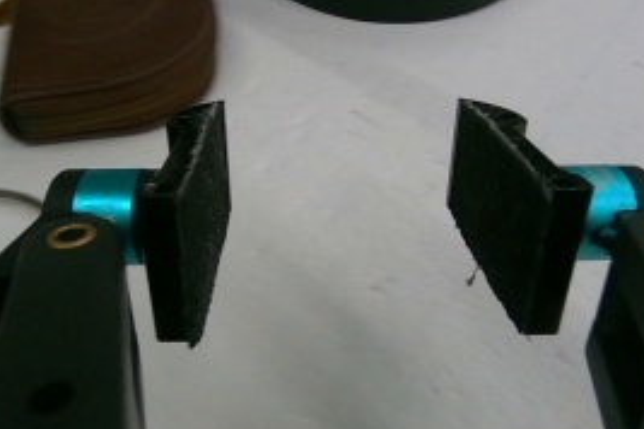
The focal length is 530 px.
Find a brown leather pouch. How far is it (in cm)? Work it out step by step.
Position in the image: (109, 66)
Opposite edges: (8, 49), (212, 27)
Size in pixels = sqrt((212 - 8)^2 + (49 - 27)^2) = 205 px
Physical size: about 7.9 cm
Distance = focal length * physical size / size in pixels = 530 * 7.9 / 205 = 20.4 cm
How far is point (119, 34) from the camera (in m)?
0.202
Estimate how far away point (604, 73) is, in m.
0.214
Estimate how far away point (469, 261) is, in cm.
16.4
